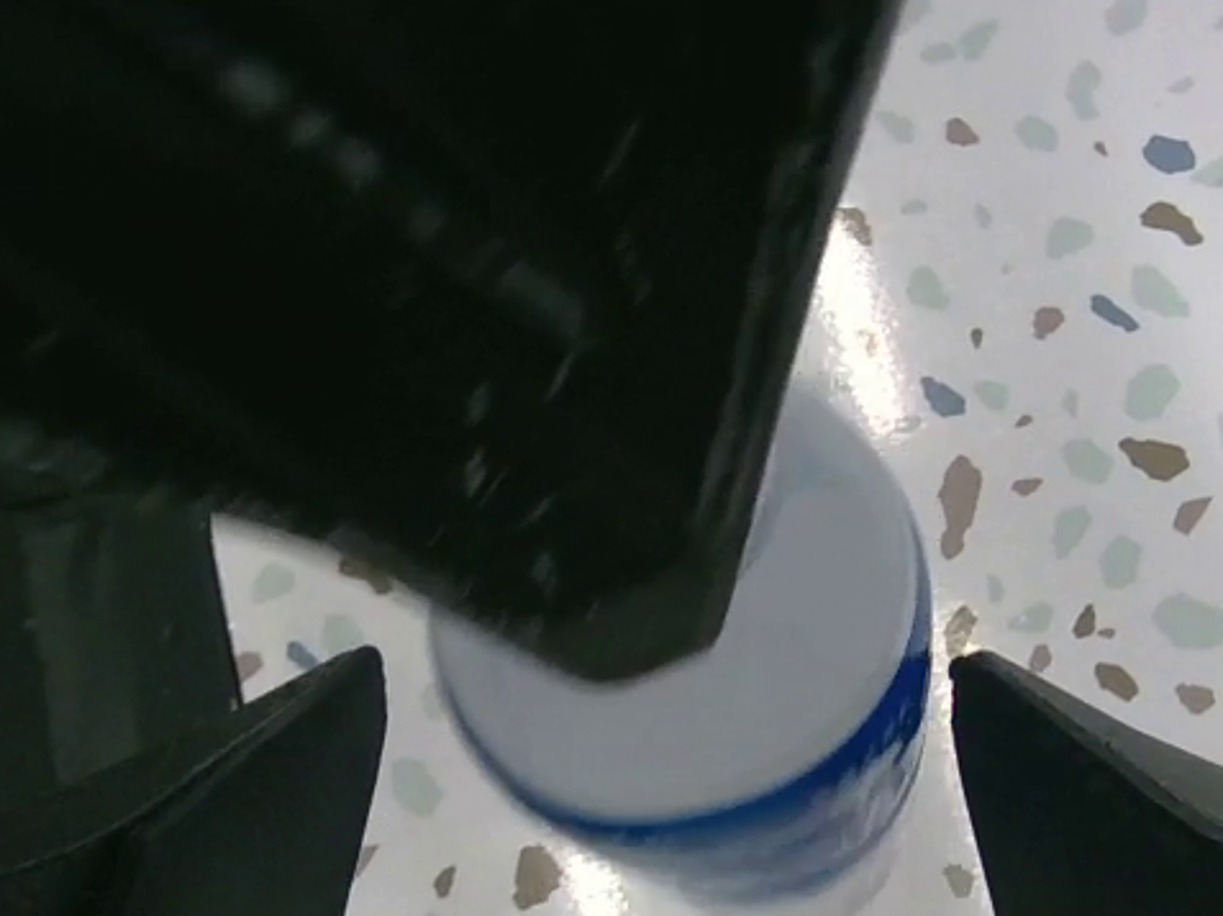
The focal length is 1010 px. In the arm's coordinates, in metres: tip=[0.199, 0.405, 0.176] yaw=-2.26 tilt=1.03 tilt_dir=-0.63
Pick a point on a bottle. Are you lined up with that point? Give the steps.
Bottle: at (742, 776)
Going straight down, the gripper lands at: (664, 675)
Error right in the image ≈ 0.012 m
Error up in the image ≈ -0.012 m
Image right, in the arm's axes = (cos(yaw), sin(yaw)) = (cos(-2.26), sin(-2.26)) = (-0.636, -0.772)
Image up, in the arm's axes = (-sin(yaw), cos(yaw)) = (0.772, -0.636)
Move = error right * image right + error up * image up = 0.012 * (-0.636, -0.772) + (-0.012) * (0.772, -0.636) = (-0.017, -0.002) m
Target = tip + move = (0.199, 0.405) + (-0.017, -0.002) = (0.182, 0.403) m
Distance to move = sqrt((-0.017)^2 + (-0.002)^2) = 0.017 m
Lined up (within 0.02 m)? 0.017 < 0.02, so yes
